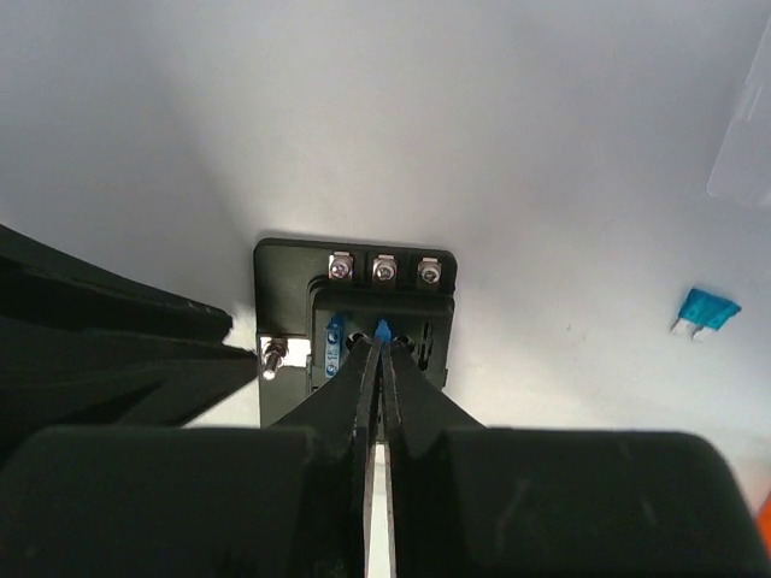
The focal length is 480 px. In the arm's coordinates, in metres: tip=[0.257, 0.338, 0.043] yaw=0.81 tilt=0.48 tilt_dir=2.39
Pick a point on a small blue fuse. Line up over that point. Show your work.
Small blue fuse: pixel (383, 328)
Where the gripper would land: (372, 332)
Offset right in the picture ≈ 0.004 m
Offset up in the picture ≈ 0.003 m
Picture right, in the arm's axes = (cos(yaw), sin(yaw)) = (cos(0.81), sin(0.81)) = (0.689, 0.724)
Picture up, in the arm's axes = (-sin(yaw), cos(yaw)) = (-0.724, 0.689)
Move = offset right × picture right + offset up × picture up = 0.004 × (0.689, 0.724) + 0.003 × (-0.724, 0.689) = (0.001, 0.005) m
Target = tip + move = (0.257, 0.338) + (0.001, 0.005) = (0.258, 0.343) m
Distance to move = √(0.001² + 0.005²) = 0.005 m
Lined up before the move (within 0.02 m)? 0.005 < 0.02, so yes
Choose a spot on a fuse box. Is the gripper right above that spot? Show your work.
Fuse box: pixel (355, 275)
Where the gripper would land: (372, 332)
Offset right in the picture ≈ -0.006 m
Offset up in the picture ≈ 0.015 m
Picture right, in the arm's axes = (cos(yaw), sin(yaw)) = (cos(0.81), sin(0.81)) = (0.689, 0.724)
Picture up, in the arm's axes = (-sin(yaw), cos(yaw)) = (-0.724, 0.689)
Move = offset right × picture right + offset up × picture up = -0.006 × (0.689, 0.724) + 0.015 × (-0.724, 0.689) = (-0.015, 0.006) m
Target = tip + move = (0.257, 0.338) + (-0.015, 0.006) = (0.242, 0.344) m
Distance to move = √((-0.015)² + 0.006²) = 0.016 m
Lined up (within 0.02 m)? 0.016 < 0.02, so yes
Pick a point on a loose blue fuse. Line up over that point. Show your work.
Loose blue fuse: pixel (706, 311)
Where the gripper would land: (372, 332)
Offset right in the picture ≈ 0.124 m
Offset up in the picture ≈ -0.001 m
Picture right, in the arm's axes = (cos(yaw), sin(yaw)) = (cos(0.81), sin(0.81)) = (0.689, 0.724)
Picture up, in the arm's axes = (-sin(yaw), cos(yaw)) = (-0.724, 0.689)
Move = offset right × picture right + offset up × picture up = 0.124 × (0.689, 0.724) + (-0.001) × (-0.724, 0.689) = (0.086, 0.089) m
Target = tip + move = (0.257, 0.338) + (0.086, 0.089) = (0.343, 0.427) m
Distance to move = √(0.086² + 0.089²) = 0.124 m
Lined up before the move (within 0.02 m)? 0.124 ≥ 0.02, so no
